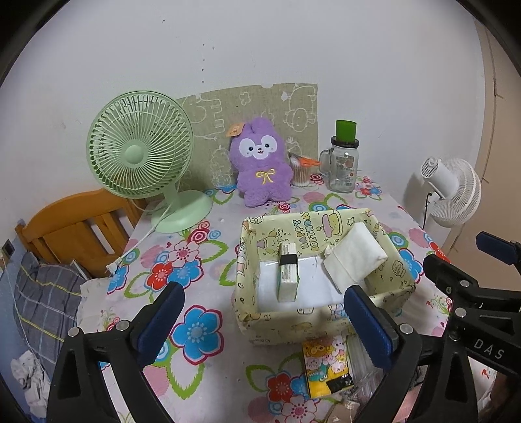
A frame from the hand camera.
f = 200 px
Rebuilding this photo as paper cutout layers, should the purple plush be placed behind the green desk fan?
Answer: yes
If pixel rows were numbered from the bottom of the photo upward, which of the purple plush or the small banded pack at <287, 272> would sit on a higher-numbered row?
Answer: the purple plush
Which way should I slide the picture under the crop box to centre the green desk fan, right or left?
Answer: right
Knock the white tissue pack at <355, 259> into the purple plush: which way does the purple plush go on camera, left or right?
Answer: left
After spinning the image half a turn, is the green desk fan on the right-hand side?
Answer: yes
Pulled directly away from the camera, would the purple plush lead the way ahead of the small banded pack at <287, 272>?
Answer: yes
